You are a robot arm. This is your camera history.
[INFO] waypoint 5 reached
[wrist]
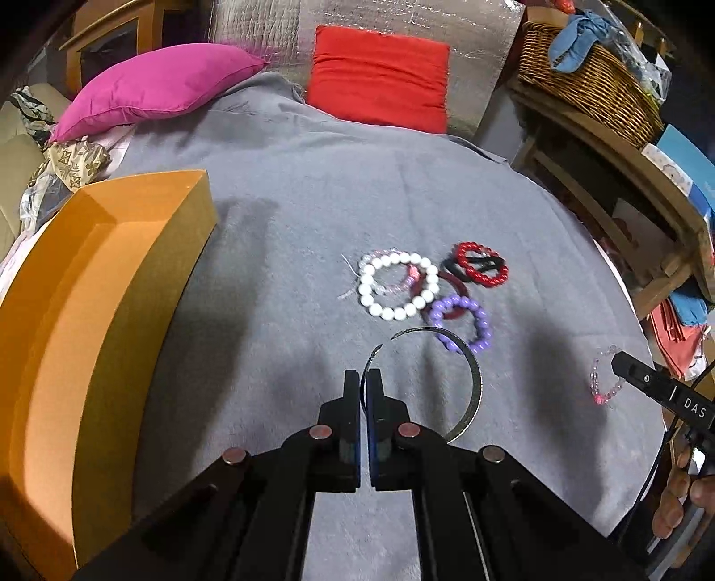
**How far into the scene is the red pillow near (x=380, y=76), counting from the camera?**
553 millimeters

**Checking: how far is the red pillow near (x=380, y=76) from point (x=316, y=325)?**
745 millimeters

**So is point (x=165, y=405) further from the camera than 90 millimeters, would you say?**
yes

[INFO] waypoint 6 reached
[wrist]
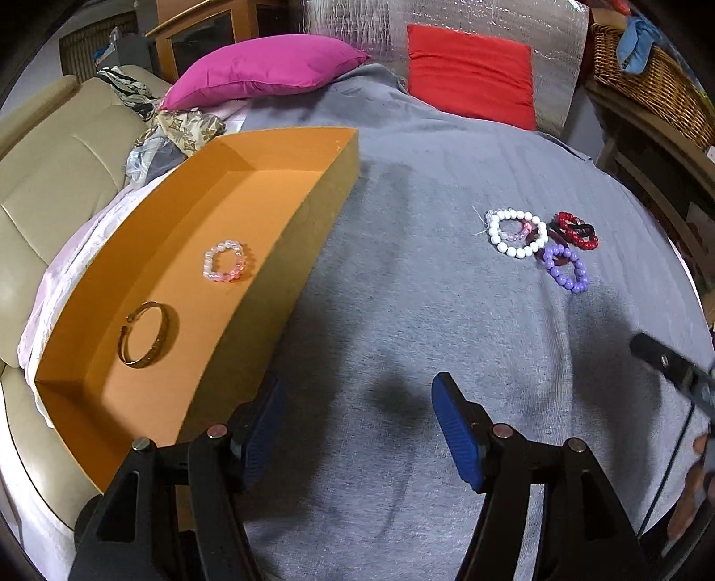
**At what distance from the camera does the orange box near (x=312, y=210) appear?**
192 millimeters

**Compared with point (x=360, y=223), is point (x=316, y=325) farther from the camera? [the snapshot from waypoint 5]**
no

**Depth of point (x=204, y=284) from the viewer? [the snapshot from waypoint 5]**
206 millimeters

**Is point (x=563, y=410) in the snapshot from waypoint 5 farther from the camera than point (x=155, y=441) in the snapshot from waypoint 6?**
yes

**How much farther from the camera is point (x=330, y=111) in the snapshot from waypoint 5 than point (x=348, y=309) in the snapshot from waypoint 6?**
365 millimeters

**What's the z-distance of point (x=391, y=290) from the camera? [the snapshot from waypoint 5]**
224 millimeters

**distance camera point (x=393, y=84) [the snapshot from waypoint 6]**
510 millimeters

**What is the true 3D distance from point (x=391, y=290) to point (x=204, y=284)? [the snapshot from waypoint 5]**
158 millimeters

